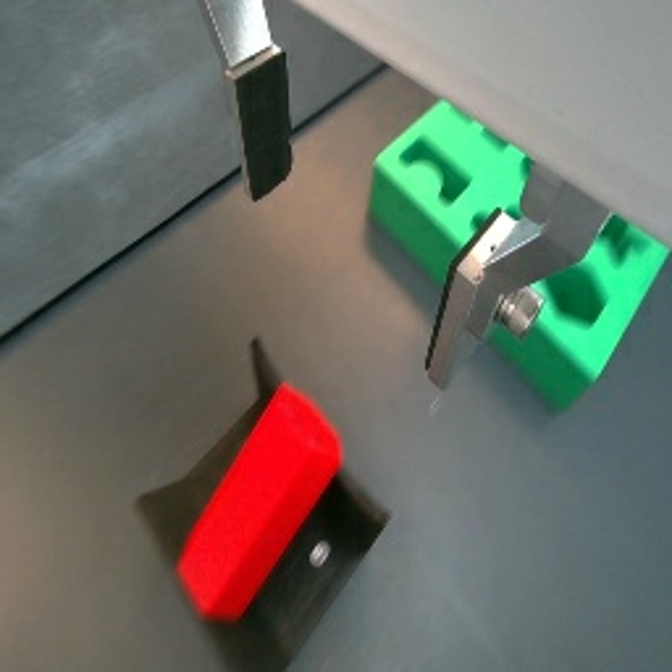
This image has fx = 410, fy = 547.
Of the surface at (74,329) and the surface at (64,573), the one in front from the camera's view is the surface at (64,573).
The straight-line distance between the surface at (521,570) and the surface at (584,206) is 11 in.
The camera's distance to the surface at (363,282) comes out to 15 in.
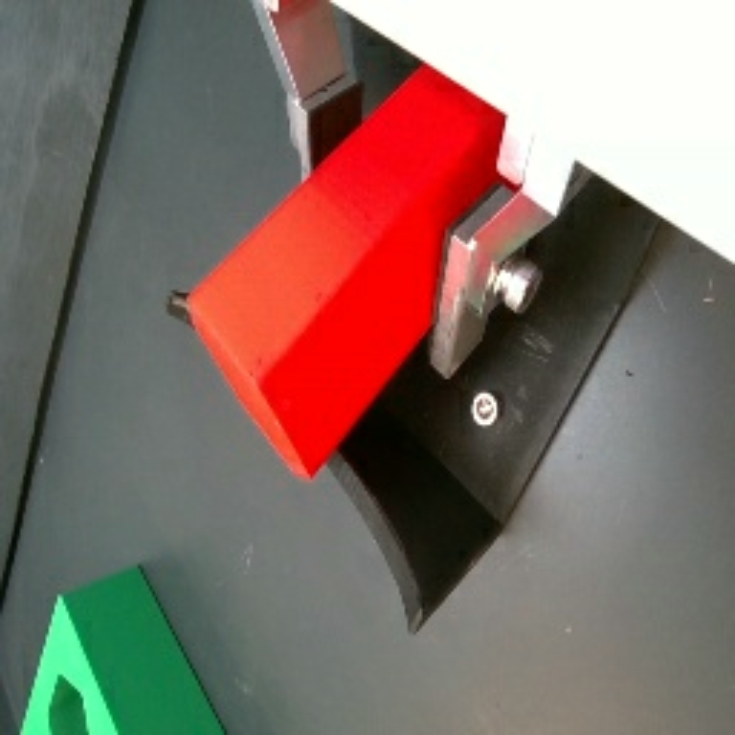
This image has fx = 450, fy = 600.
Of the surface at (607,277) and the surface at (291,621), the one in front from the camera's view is the surface at (607,277).
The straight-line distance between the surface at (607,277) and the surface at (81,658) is 12 in.
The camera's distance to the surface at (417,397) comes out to 7 in.
